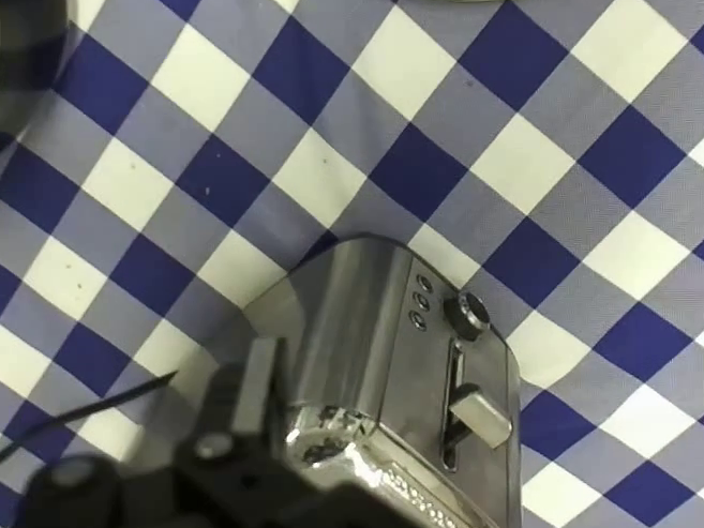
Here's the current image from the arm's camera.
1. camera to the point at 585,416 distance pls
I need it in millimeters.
That's 508 millimeters.
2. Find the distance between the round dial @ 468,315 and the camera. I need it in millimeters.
Looks like 433 millimeters.
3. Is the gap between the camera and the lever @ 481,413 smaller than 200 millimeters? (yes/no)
No
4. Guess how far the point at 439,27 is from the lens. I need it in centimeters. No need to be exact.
Maybe 42 centimeters.
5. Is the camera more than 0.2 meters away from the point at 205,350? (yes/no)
Yes
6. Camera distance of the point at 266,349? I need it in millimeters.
About 149 millimeters from the camera.
